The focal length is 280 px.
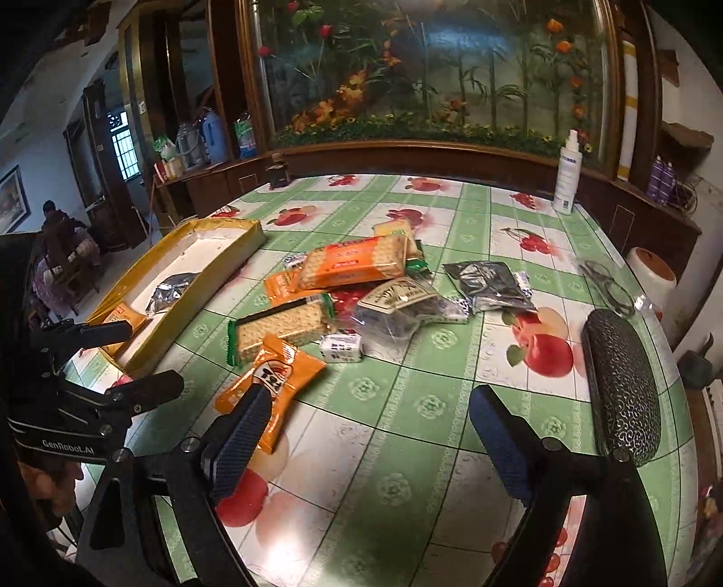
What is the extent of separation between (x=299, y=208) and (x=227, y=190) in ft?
3.926

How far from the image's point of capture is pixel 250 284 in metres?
0.328

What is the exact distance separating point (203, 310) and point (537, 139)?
4.462 feet

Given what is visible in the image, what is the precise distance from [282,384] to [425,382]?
11.0 centimetres

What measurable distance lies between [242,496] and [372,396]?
0.407ft

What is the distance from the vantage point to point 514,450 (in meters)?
0.068

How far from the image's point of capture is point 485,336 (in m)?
0.235

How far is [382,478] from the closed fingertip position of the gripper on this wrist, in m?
0.077

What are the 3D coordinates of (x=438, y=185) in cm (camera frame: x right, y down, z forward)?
(14.5, -26.5, 53.1)

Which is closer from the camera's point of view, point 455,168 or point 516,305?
point 516,305

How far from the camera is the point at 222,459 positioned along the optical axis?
0.065 m

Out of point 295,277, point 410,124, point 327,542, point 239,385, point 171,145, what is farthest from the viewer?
point 171,145

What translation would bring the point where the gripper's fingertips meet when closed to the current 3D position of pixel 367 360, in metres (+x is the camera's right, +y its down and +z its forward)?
(-0.003, 0.004, 0.098)

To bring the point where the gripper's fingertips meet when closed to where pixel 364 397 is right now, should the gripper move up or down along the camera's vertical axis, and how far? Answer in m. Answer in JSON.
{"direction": "down", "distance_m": 0.029}

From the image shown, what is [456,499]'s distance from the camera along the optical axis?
0.139 metres

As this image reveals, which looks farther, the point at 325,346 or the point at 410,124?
the point at 410,124

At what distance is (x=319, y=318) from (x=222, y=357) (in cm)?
10.6

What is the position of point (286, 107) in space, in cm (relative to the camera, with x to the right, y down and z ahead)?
(-44.8, -110.8, 116.8)

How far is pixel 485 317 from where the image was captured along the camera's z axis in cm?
25.2

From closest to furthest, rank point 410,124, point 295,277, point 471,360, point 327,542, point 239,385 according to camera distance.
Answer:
point 327,542, point 239,385, point 471,360, point 295,277, point 410,124

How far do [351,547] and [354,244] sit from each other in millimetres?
270

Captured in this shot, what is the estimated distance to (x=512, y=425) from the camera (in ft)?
0.258

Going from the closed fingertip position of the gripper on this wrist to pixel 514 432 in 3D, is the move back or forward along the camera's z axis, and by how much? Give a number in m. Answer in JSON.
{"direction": "back", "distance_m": 0.055}

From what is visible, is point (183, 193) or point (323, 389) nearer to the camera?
point (323, 389)

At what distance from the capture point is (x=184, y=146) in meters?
1.228

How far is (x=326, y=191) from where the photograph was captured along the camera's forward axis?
0.563 metres

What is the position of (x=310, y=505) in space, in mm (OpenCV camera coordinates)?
(-38, 124, 144)
